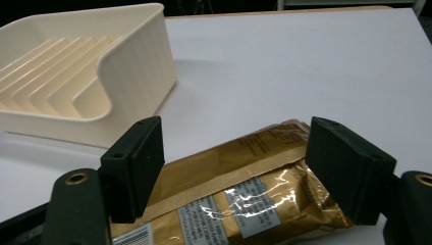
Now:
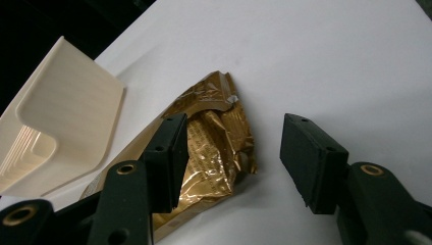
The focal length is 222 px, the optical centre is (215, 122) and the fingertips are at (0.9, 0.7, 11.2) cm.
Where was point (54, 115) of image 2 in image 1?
[122, 80]
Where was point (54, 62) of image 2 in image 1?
[147, 27]
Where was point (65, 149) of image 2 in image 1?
[111, 118]
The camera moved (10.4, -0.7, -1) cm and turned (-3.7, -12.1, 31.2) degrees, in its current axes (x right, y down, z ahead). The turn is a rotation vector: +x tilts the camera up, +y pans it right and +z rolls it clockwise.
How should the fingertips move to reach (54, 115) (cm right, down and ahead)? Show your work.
In image 1: (122, 80)
Lens distortion: small
Without the rotation = (122, 80) rotated by (3.7, 12.1, -31.2) degrees = (160, 108)
Parallax in x = 160 − 54 = 106 px
Pixels from centre = 160 − 215 = -55 px
Depth = (focal length × move right − pixels from centre × move ahead) ÷ parallax = (222 × 10.4 − (-55) × (-1)) ÷ 106 = (2308.8 − 55) ÷ 106 = 2253.8 ÷ 106 = 21.3 cm
Right of the camera ≈ -15.6 cm
Down from the camera ≈ -0.6 cm
From the fingertips = (right, down, depth) − fingertips = (-15.6, -0.6, 21.3) − (0.9, 0.7, 11.2) = (-16.5, -1.3, 10.1) cm
Between the fingers? no
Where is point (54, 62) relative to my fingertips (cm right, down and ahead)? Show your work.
In image 1: (147, 27)
Lens distortion: small
Without the rotation = (147, 27) rotated by (3.7, 12.1, -31.2) degrees = (152, 52)
Parallax in x = 152 − 54 = 98 px
Pixels from centre = 152 − 215 = -63 px
Depth = (focal length × move right − pixels from centre × move ahead) ÷ parallax = (222 × 10.4 − (-63) × (-1)) ÷ 98 = (2308.8 − 63) ÷ 98 = 2245.8 ÷ 98 = 22.9 cm
Right of the camera ≈ -16.8 cm
Down from the camera ≈ -6.2 cm
From the fingertips = (right, down, depth) − fingertips = (-16.8, -6.2, 22.9) − (0.9, 0.7, 11.2) = (-17.7, -6.9, 11.7) cm
Between the fingers? no
